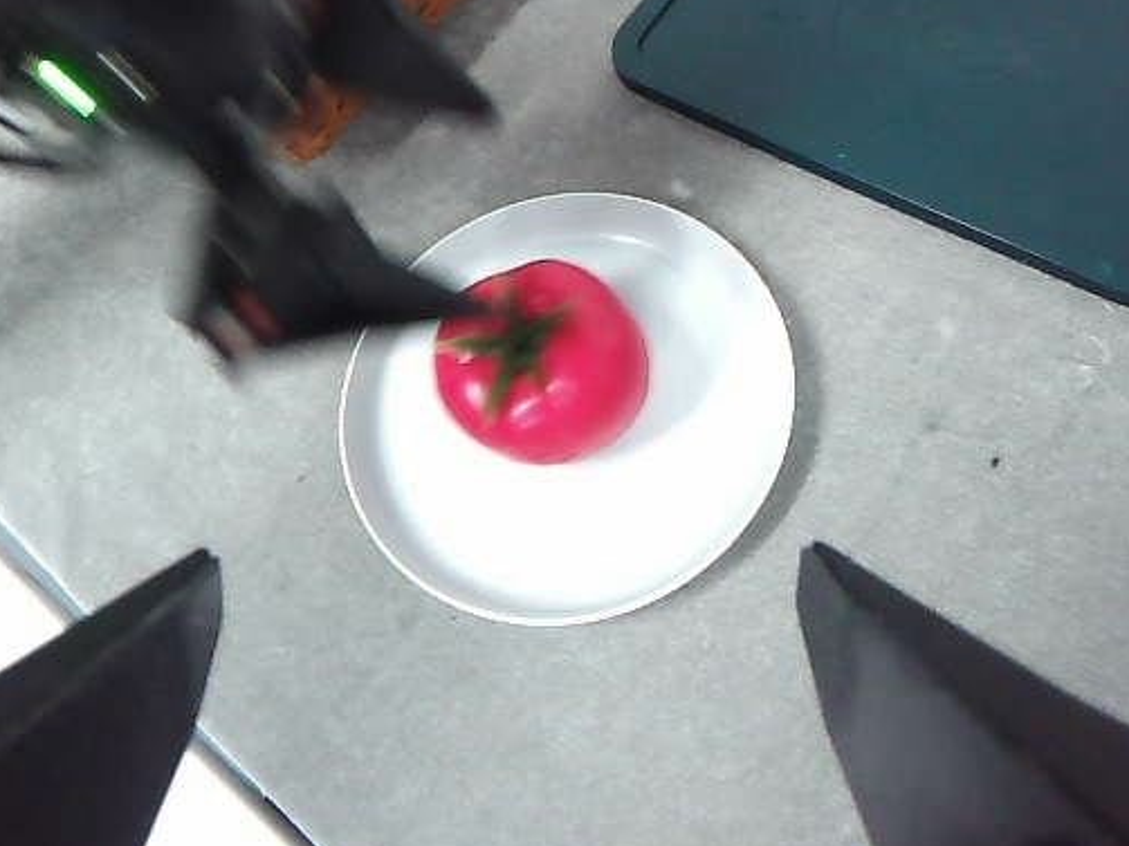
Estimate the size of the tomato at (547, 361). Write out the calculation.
Real size ≈ 7.8 cm
Opposite edges: (443, 398), (638, 330)
Size in pixels = sqrt((638 - 443)^2 + (398 - 330)^2) = 207 px
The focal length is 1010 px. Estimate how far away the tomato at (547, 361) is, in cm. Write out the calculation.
Distance = focal length * real size / size in pixels = 1010 * 7.8 / 207 = 38.1 cm
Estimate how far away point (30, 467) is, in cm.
48.0
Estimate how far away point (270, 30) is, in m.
0.270
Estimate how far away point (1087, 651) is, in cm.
33.0
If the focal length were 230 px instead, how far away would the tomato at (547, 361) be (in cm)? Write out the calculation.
Distance = focal length * real size / size in pixels = 230 * 7.8 / 207 = 8.7 cm
